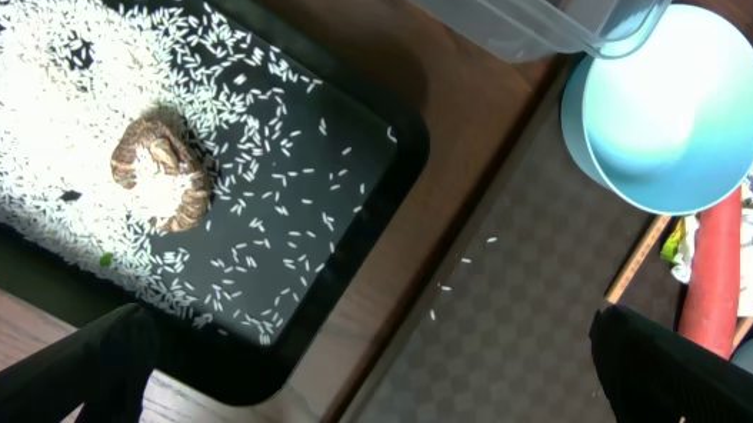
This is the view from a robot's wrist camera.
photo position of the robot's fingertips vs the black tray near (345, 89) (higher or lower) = lower
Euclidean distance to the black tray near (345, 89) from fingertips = 20.1 centimetres
